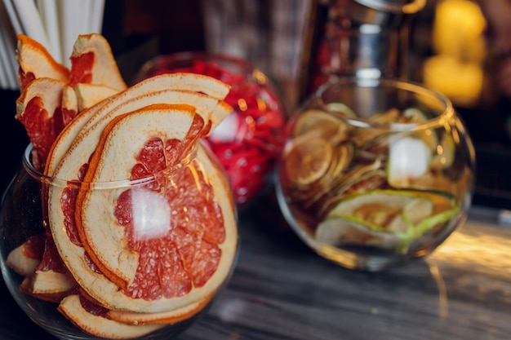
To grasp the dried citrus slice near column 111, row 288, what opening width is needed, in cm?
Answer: 9
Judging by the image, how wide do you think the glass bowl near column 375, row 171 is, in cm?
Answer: 12
